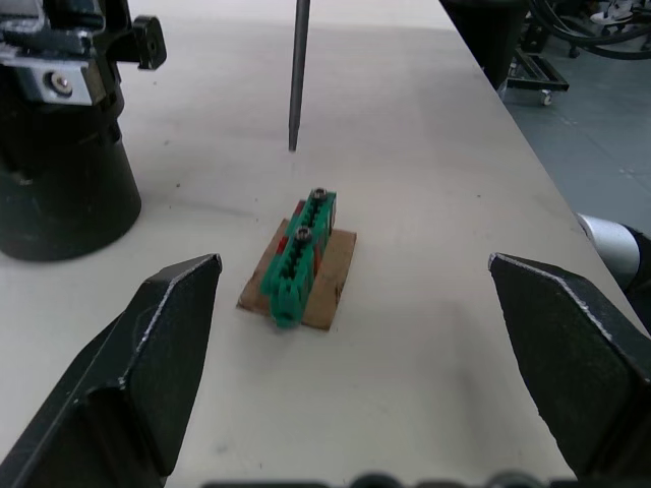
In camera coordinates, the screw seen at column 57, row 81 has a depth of 10 centimeters.
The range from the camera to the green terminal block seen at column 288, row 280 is 11 centimeters.
